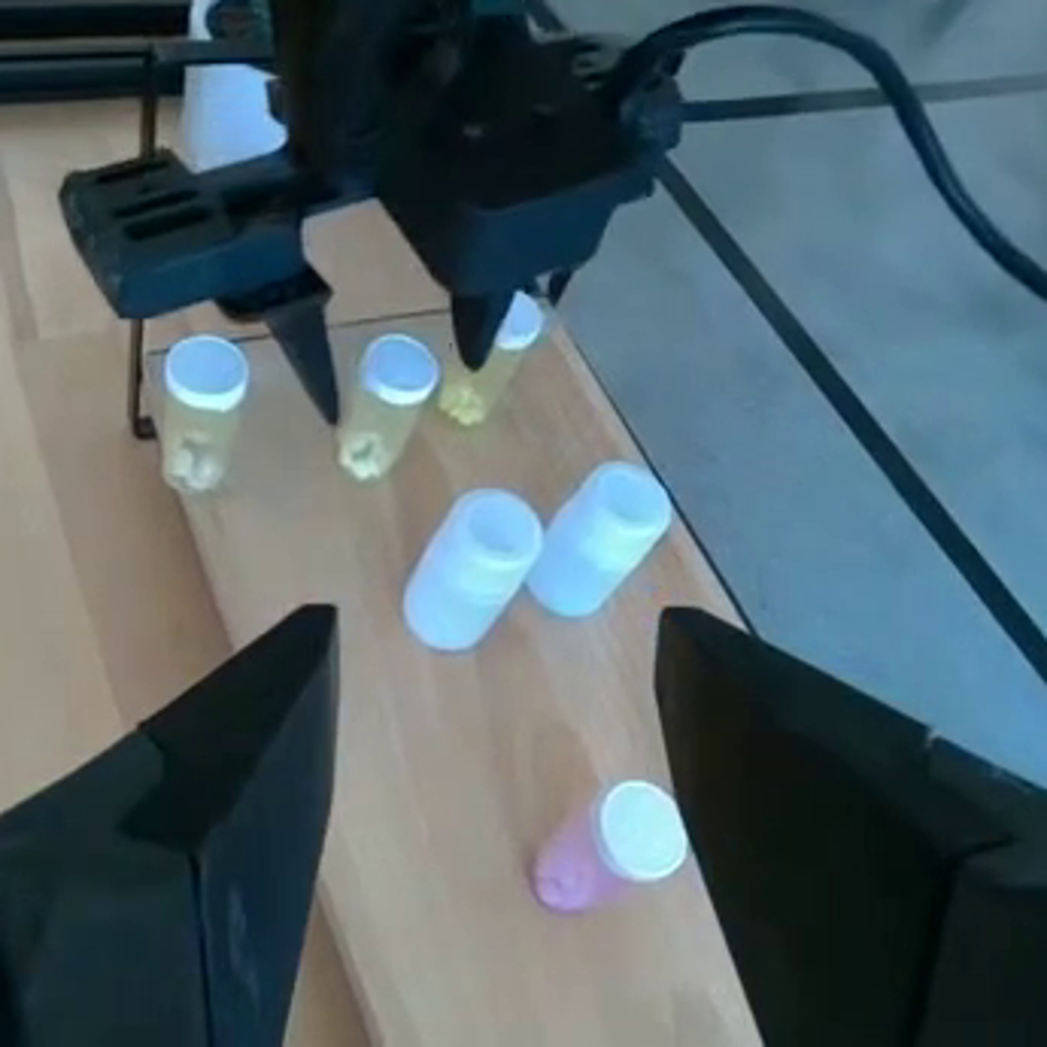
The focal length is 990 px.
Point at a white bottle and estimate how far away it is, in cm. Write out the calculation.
Pixel: (617, 517)
Edges: (563, 509), (631, 569)
Size in the image = √((631 - 563)² + (569 - 509)²) = 91 px
True size ≈ 3.1 cm
Depth = focal length · true size / size in the image = 990 · 3.1 / 91 = 33.7 cm
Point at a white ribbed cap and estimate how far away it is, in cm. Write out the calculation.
Pixel: (204, 368)
Edges: (165, 373), (247, 373)
Size in the image = 247 - 165 = 82 px
True size ≈ 2.6 cm
Depth = focal length · true size / size in the image = 990 · 2.6 / 82 = 31.4 cm
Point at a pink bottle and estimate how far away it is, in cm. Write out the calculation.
Pixel: (617, 851)
Edges: (588, 809), (622, 890)
Size in the image = √((622 - 588)² + (890 - 809)²) = 88 px
True size ≈ 2.5 cm
Depth = focal length · true size / size in the image = 990 · 2.5 / 88 = 28.1 cm
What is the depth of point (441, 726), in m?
0.339
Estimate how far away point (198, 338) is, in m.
0.328
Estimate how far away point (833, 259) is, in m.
2.108
